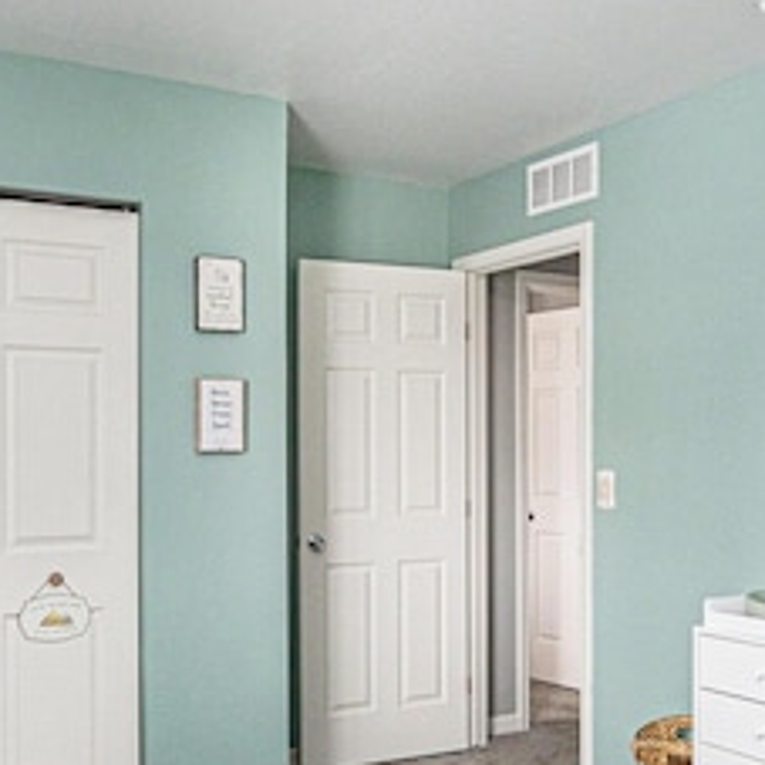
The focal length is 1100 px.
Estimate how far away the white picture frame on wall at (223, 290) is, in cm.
363.3
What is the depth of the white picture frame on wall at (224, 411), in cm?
364.6
